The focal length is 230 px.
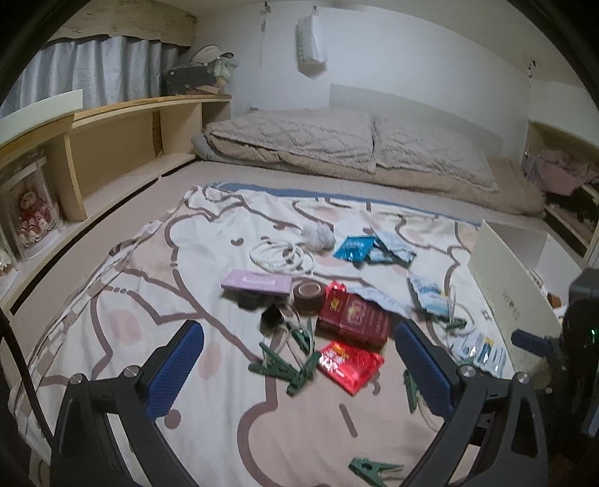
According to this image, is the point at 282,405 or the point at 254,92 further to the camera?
the point at 254,92

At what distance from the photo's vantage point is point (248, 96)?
1.054 m

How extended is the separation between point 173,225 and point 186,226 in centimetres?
2.8

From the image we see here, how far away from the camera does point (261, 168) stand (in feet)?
2.867

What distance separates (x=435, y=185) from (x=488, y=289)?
0.643 metres

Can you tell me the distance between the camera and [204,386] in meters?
0.196

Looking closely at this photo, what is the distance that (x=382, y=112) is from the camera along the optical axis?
3.283 feet

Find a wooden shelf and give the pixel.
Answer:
(112, 149)

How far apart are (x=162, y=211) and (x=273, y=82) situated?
0.994 metres

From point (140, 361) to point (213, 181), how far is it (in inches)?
25.00

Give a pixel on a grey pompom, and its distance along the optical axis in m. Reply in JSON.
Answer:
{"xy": [318, 235], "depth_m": 0.418}

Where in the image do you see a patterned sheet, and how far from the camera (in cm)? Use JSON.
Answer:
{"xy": [157, 299], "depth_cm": 27.9}

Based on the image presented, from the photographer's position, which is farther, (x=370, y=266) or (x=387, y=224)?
(x=387, y=224)

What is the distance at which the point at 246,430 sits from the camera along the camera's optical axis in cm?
16.6

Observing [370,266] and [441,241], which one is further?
[441,241]

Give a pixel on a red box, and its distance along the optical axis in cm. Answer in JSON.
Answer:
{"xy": [352, 318], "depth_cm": 26.3}

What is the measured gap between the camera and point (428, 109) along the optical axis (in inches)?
36.44

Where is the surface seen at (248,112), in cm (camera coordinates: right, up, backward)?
(-28.5, 83.2, -111.0)

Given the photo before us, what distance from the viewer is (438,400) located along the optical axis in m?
0.062

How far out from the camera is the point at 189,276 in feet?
1.092

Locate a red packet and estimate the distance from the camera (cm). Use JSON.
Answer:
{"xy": [347, 365], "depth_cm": 23.0}

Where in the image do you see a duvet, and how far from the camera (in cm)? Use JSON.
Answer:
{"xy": [356, 149], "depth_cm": 83.4}

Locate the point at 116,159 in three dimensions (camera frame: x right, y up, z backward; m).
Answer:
(-0.752, 0.405, -0.668)
